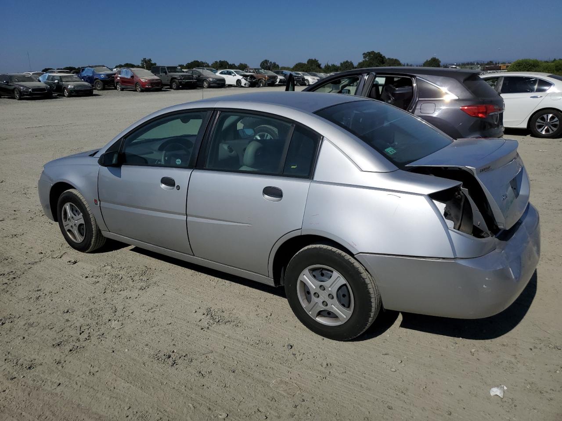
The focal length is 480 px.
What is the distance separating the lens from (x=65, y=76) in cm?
3059

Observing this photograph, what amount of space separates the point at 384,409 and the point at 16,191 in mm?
6810

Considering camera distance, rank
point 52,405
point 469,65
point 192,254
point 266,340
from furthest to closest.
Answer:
point 469,65 > point 192,254 > point 266,340 > point 52,405

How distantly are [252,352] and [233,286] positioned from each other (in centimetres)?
106

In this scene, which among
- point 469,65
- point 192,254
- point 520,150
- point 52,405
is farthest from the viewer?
point 469,65

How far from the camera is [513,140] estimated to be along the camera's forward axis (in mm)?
3822

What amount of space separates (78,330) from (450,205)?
9.28 feet

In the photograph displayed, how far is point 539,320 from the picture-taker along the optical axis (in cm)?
360

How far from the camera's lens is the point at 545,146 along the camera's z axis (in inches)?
419

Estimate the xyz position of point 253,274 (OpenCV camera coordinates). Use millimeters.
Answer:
(-220, 504, 3797)

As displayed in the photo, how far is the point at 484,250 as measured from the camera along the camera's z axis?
2959 mm

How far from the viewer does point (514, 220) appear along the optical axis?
3277mm

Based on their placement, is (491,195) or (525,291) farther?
(525,291)

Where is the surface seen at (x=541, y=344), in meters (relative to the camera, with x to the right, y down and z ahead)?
(1.79, 0.92, 3.31)

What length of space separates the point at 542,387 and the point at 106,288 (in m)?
3.48

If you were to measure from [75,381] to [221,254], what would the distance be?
1.39 m

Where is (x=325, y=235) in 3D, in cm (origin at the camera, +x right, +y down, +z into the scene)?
(29, 17, 320)

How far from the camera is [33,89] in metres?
27.7

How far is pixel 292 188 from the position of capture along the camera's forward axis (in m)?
3.37

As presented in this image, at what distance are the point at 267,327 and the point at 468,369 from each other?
4.70 feet

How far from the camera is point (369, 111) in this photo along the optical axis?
156 inches

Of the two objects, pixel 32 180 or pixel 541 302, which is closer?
pixel 541 302
